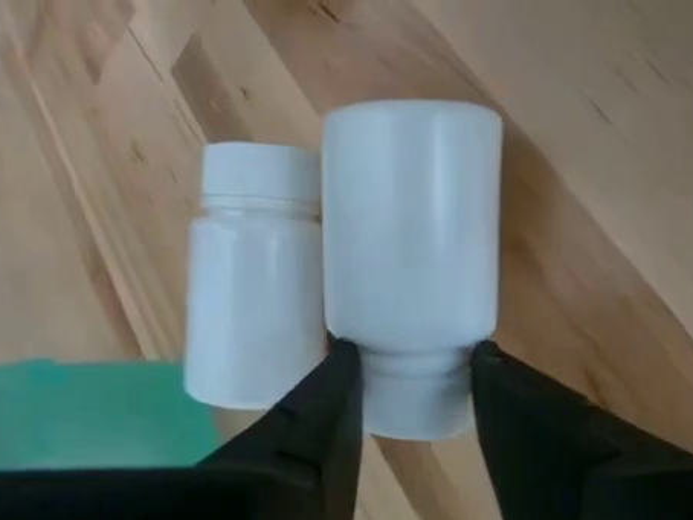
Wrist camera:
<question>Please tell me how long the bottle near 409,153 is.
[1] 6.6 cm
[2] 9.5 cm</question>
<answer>[1]</answer>
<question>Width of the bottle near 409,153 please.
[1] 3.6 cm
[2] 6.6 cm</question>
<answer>[1]</answer>
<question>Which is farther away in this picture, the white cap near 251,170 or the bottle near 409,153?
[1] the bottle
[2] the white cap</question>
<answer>[2]</answer>
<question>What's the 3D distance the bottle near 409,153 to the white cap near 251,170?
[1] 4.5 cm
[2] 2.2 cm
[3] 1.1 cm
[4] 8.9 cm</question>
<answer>[1]</answer>
